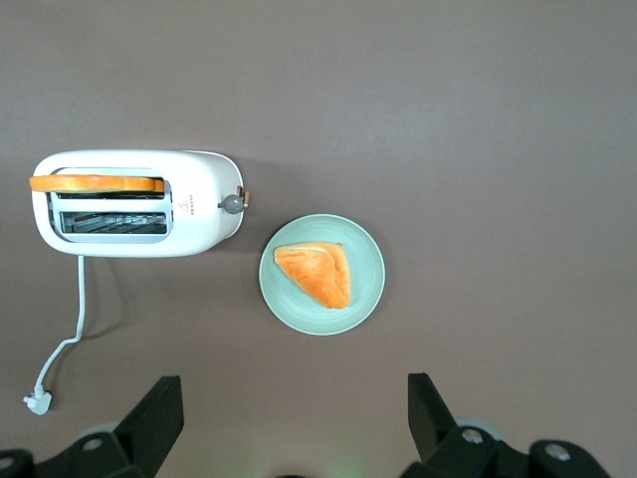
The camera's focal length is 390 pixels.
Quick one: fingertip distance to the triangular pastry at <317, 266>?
About 0.429 m straight-line.
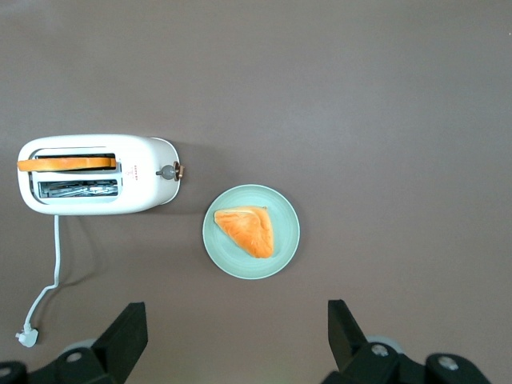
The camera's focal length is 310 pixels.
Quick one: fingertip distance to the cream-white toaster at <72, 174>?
About 0.440 m straight-line.
